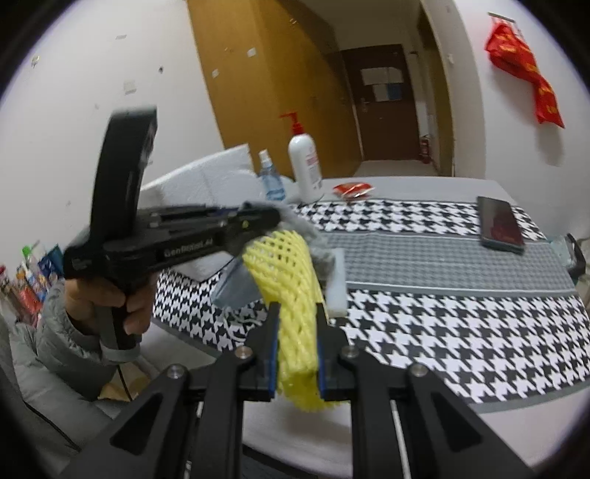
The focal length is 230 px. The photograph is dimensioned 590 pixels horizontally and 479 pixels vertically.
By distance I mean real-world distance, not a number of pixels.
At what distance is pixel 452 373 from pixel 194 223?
8.87 inches

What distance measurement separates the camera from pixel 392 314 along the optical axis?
20.0 centimetres

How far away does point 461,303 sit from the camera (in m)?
0.180

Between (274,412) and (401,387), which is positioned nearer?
(401,387)

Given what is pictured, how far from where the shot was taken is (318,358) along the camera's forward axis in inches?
3.01

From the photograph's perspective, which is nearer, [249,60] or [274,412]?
[274,412]

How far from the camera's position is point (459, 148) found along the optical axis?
1338 millimetres

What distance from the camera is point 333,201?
46.3 cm

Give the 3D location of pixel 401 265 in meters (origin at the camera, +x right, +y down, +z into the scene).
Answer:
(0.128, 0.017, 0.253)

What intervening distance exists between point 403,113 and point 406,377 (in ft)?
13.058

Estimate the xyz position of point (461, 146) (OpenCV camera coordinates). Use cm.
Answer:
(129.9, -82.1, 127.1)

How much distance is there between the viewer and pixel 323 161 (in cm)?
205.9

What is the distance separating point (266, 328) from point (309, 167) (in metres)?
0.407

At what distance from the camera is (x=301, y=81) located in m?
1.549

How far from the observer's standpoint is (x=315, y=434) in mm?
124

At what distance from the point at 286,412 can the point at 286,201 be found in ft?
1.502

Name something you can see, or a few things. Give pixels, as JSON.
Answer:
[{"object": "yellow foam net", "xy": [295, 291]}, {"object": "table", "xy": [492, 344]}]

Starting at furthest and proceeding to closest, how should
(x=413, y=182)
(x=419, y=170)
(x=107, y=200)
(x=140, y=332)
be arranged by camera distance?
(x=419, y=170)
(x=413, y=182)
(x=140, y=332)
(x=107, y=200)
